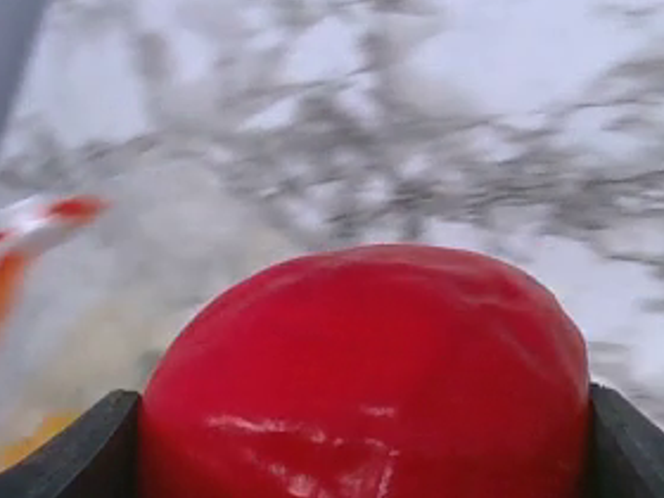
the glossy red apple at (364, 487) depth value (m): 0.114
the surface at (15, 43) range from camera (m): 0.729
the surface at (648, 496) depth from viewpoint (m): 0.097
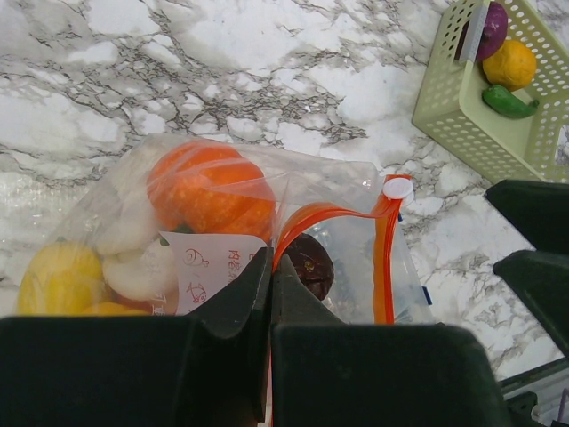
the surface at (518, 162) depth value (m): 0.467
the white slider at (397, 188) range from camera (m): 0.185
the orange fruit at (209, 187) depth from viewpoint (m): 0.204
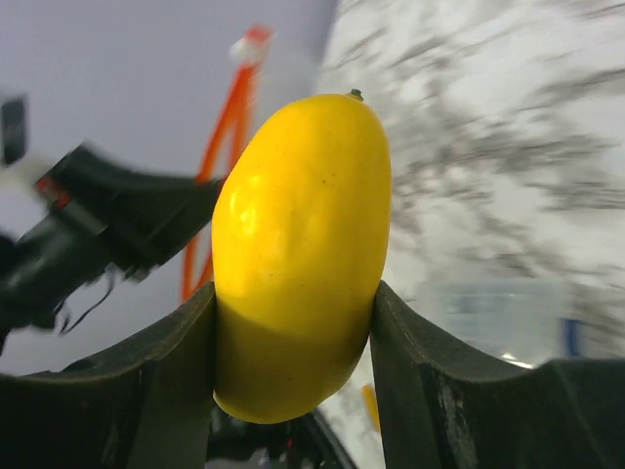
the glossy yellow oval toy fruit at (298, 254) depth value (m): 0.103
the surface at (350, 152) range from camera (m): 0.108
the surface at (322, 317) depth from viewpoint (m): 0.108
